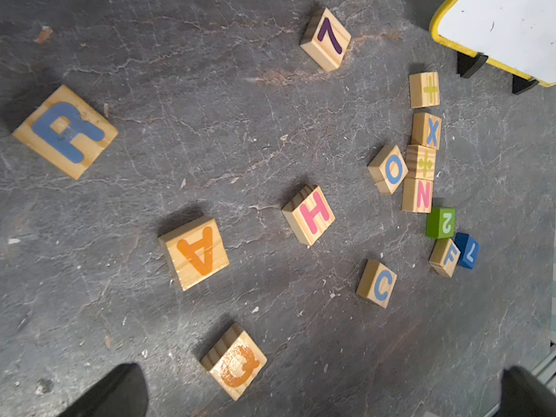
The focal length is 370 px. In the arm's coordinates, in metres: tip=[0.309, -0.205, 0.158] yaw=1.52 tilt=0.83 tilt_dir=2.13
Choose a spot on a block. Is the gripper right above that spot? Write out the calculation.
Block: pixel (65, 131)
Going straight down, the gripper lands at: (146, 271)
Gap right in the image: about -0.038 m
Gap up in the image: about 0.070 m
Image right, in the arm's axes = (cos(yaw), sin(yaw)) = (cos(1.52), sin(1.52)) = (0.051, 0.999)
Image up, in the arm's axes = (-sin(yaw), cos(yaw)) = (-0.999, 0.051)
Move = gap right * image right + gap up * image up = -0.038 * (0.051, 0.999) + 0.070 * (-0.999, 0.051) = (-0.072, -0.034) m
New position = tip + move = (0.309, -0.205) + (-0.072, -0.034) = (0.237, -0.239) m
Length of the move = sqrt((-0.072)^2 + (-0.034)^2) = 0.080 m
Lined up (within 0.02 m)? 0.080 >= 0.02, so no
